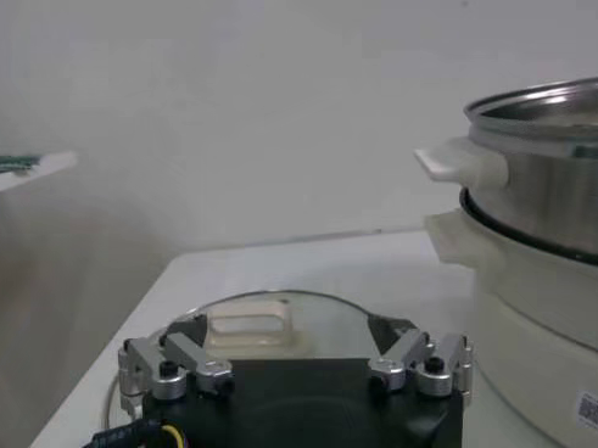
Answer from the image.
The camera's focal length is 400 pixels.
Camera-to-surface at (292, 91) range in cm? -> It's 60.8 cm away.
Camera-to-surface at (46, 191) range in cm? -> It's 67.1 cm away.
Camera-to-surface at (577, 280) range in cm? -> It's 23.2 cm away.
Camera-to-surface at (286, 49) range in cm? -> It's 58.8 cm away.
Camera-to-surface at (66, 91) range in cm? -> It's 61.5 cm away.
